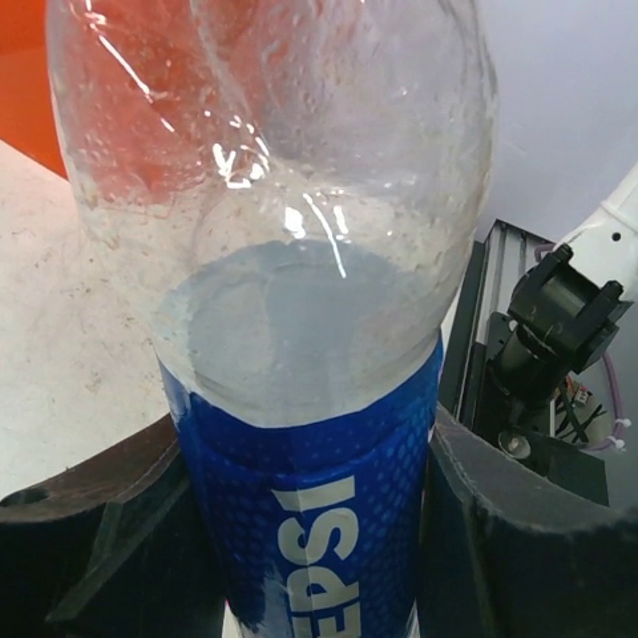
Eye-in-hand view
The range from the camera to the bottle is 0.061m.
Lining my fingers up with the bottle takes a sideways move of 0.001m to the left.
